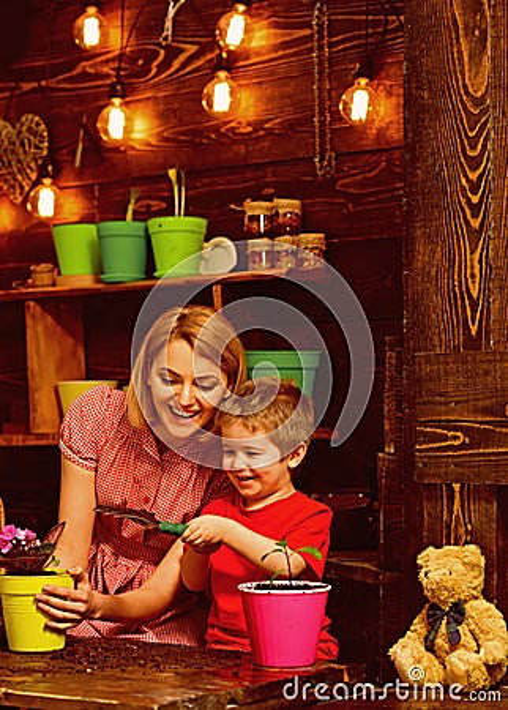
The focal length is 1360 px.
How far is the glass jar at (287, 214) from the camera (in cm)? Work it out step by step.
Edges: (287, 198), (287, 235)
True span ≈ 11.3 cm
Span in the image = 235 − 198 = 37 px
Distance = focal length × true span ÷ span in the image = 1360 × 11.3 ÷ 37 = 415.4 cm
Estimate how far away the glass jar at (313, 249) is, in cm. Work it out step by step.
Edges: (312, 232), (312, 265)
True span ≈ 9.9 cm
Span in the image = 265 − 232 = 33 px
Distance = focal length × true span ÷ span in the image = 1360 × 9.9 ÷ 33 = 408.0 cm
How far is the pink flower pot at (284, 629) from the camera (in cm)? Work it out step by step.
Edges: (238, 590), (330, 590)
True span ≈ 17.7 cm
Span in the image = 330 − 238 = 92 px
Distance = focal length × true span ÷ span in the image = 1360 × 17.7 ÷ 92 = 261.7 cm
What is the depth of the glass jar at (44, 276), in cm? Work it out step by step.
Edges: (30, 275), (56, 275)
True span ≈ 8.9 cm
Span in the image = 56 − 30 = 26 px
Distance = focal length × true span ÷ span in the image = 1360 × 8.9 ÷ 26 = 465.5 cm
